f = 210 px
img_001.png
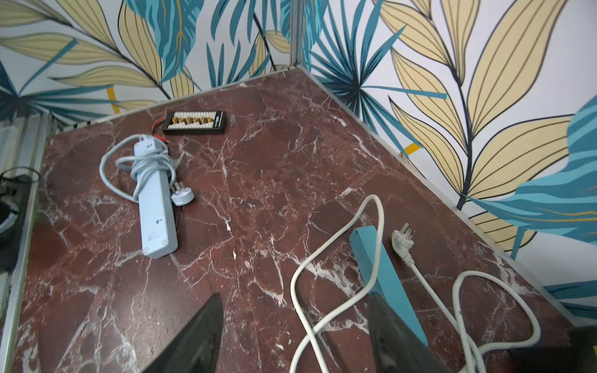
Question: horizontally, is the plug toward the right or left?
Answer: left

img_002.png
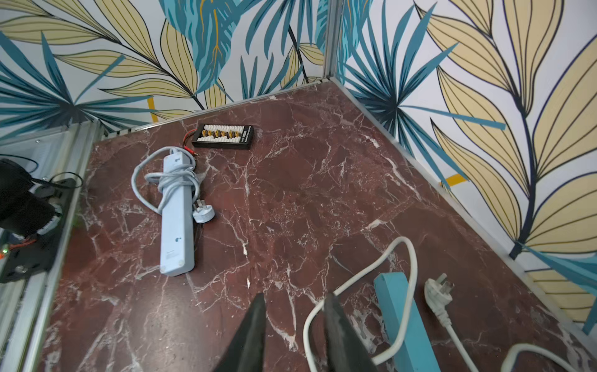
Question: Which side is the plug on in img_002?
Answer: right

